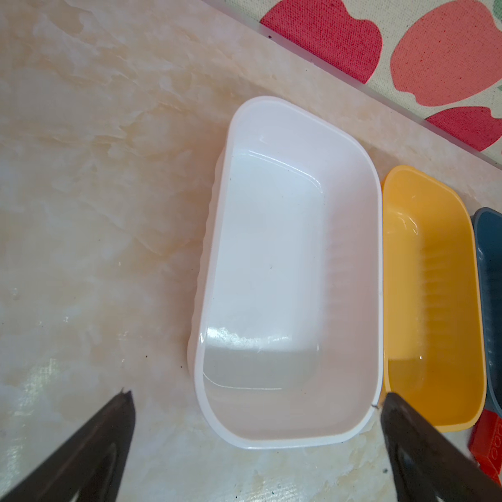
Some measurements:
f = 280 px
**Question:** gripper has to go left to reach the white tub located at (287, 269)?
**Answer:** No.

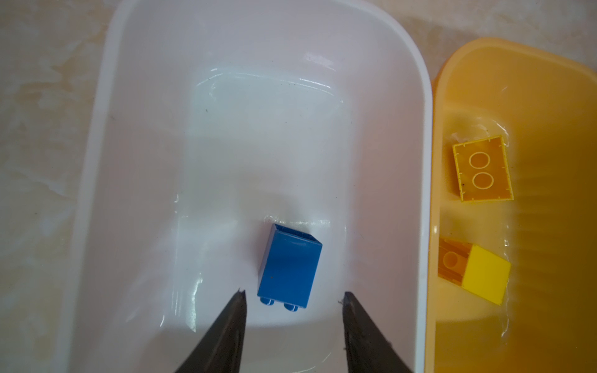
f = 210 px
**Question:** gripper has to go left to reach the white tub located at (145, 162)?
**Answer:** Yes.

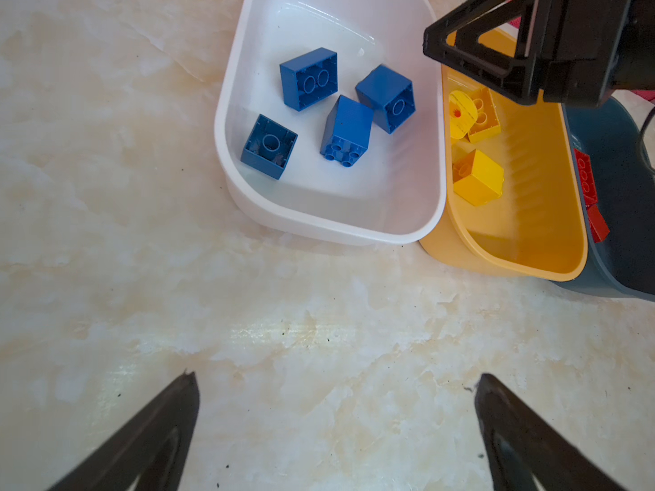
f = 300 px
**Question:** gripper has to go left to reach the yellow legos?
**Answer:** No.

